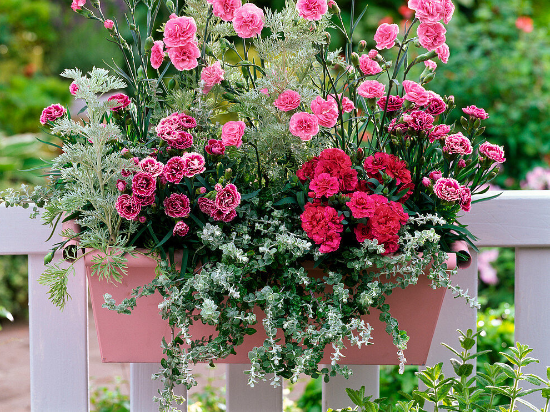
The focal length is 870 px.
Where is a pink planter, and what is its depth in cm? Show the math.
Location: (153, 327)
Edge pixels: (95, 318), (434, 327)
Size in pixels = √((434 − 95)² + (327 − 318)²) = 339 px
Physical size ≈ 52.5 cm
Distance = focal length × physical size ÷ size in pixels = 870 × 52.5 ÷ 339 = 134.7 cm
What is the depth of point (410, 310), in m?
1.338
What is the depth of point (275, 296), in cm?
122.6
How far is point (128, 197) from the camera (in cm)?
123.3
